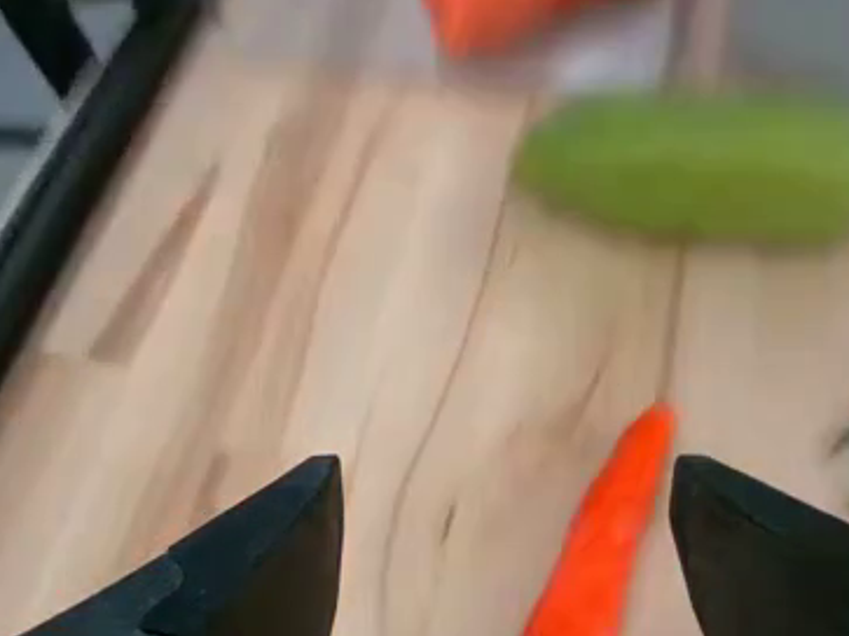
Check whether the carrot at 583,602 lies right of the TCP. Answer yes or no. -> Yes.
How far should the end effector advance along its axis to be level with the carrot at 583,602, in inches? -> 2.8 in ahead.
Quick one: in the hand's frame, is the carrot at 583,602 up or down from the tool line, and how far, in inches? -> Move 2.9 in down.
